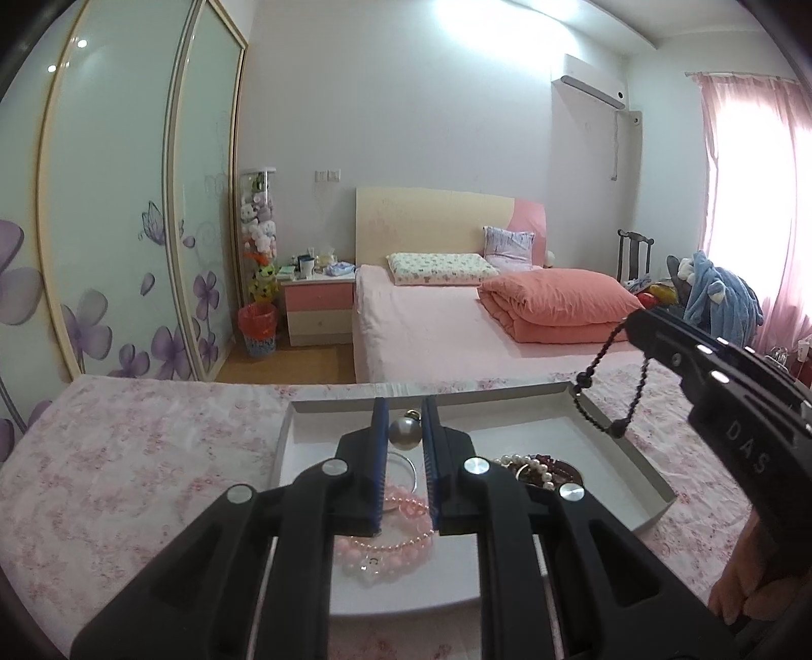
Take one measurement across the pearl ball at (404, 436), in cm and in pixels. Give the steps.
True size ≈ 1.4 cm
Opposite edges: (403, 415), (406, 450)
Size in pixels = √((406 - 403)² + (450 - 415)²) = 35 px
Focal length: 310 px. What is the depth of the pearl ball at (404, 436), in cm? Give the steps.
Distance from the camera = focal length × true size / size in pixels = 310 × 1.4 / 35 = 12.4 cm
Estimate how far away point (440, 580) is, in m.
0.162
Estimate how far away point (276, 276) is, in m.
1.847
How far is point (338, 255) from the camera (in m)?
2.136
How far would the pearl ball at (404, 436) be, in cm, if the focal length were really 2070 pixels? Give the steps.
Distance from the camera = focal length × true size / size in pixels = 2070 × 1.4 / 35 = 82.8 cm
